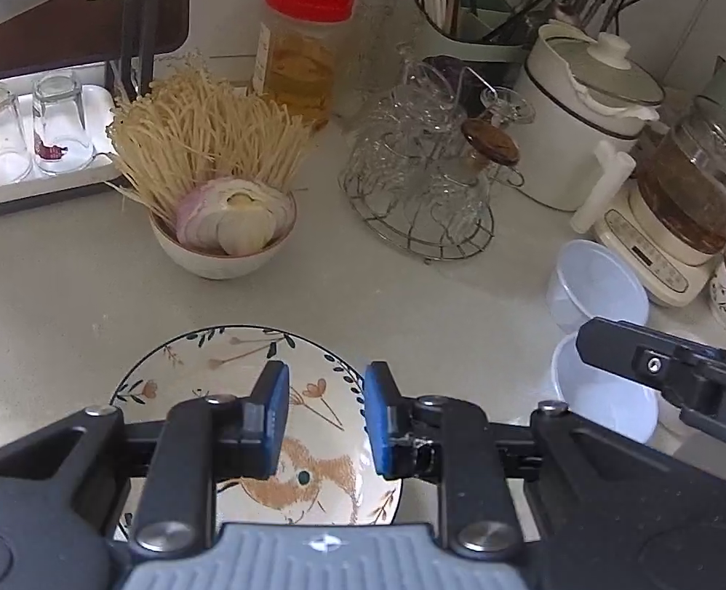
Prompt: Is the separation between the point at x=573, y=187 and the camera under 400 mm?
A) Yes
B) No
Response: B) No

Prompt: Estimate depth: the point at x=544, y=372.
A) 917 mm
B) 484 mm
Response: B) 484 mm

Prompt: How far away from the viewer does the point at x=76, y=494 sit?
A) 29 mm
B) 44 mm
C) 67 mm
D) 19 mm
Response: C) 67 mm

